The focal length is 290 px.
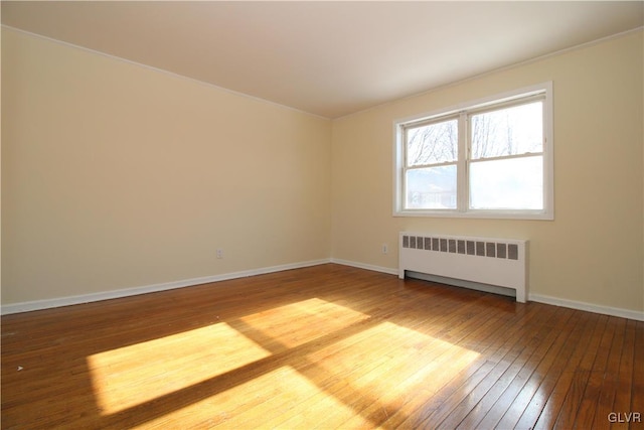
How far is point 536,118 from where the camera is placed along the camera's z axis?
3320 mm

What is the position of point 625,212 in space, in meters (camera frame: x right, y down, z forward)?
(2.81, -0.02, 2.72)

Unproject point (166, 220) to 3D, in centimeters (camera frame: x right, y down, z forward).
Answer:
(-192, 6, 362)

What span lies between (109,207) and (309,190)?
2.94 m

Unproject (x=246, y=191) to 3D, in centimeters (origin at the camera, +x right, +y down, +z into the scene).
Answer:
(-113, -34, 438)

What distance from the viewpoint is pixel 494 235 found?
11.6 feet

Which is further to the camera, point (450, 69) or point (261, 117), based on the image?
point (261, 117)

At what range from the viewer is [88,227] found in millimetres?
3098

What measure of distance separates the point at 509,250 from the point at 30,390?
13.4ft

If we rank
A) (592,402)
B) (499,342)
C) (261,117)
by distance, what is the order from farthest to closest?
(261,117) > (499,342) > (592,402)

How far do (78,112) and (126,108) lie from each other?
44cm

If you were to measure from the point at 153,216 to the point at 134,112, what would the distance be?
121cm

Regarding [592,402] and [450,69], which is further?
[450,69]

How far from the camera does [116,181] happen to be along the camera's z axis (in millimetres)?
3268

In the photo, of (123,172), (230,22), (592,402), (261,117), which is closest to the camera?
(592,402)

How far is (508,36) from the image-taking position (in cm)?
280

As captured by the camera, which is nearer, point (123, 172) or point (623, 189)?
point (623, 189)

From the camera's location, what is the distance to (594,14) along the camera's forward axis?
2.47m

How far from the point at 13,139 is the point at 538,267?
5413 mm

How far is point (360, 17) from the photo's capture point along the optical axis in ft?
8.33

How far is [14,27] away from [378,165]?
4403mm

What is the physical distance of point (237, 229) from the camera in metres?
4.29

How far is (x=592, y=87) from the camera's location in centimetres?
290
